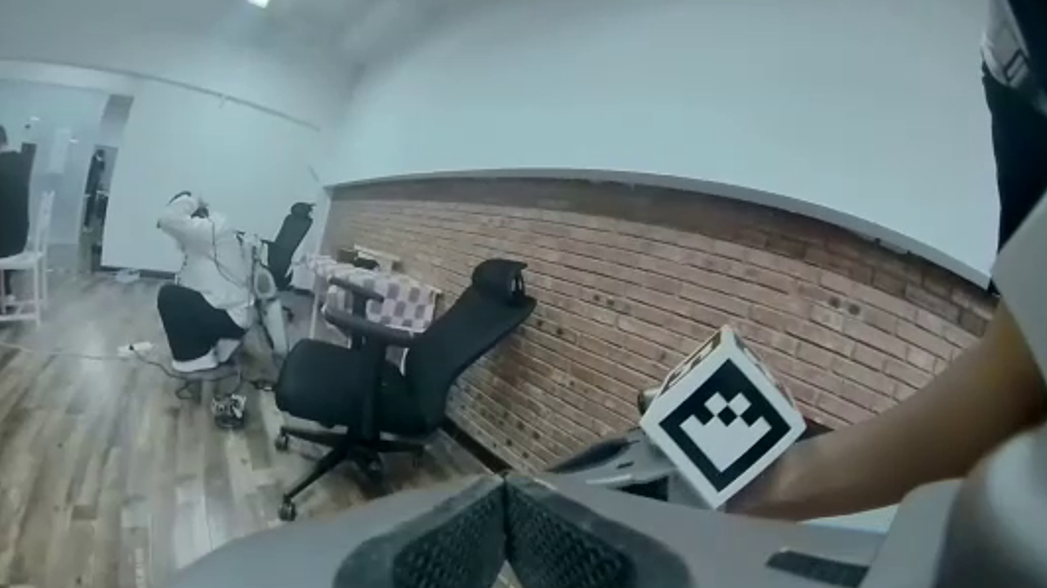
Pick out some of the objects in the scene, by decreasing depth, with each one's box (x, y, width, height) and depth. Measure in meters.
- black office chair: [266, 203, 47, 118]; 2.506 m
- checkered tablecloth: [301, 256, 138, 76]; 1.576 m
- black office chair: [276, 260, 259, 261]; 1.073 m
- white fiducial marker cube: [640, 326, 165, 181]; 0.128 m

